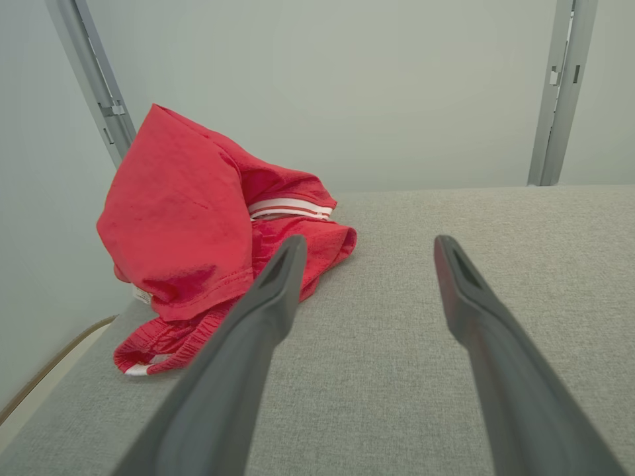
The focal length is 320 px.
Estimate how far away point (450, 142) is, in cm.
73.8
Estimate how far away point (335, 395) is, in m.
0.222
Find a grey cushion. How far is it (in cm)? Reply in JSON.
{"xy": [630, 270], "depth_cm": 28.8}
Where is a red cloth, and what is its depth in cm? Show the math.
Location: (189, 242)
Opposite edges: (161, 371), (258, 159)
Span in pixels = √((258 - 161)² + (371 - 159)²) = 233 px
True span ≈ 19.9 cm
Depth = focal length × true span / span in pixels = 320 × 19.9 / 233 = 27.3 cm
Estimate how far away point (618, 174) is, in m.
0.737
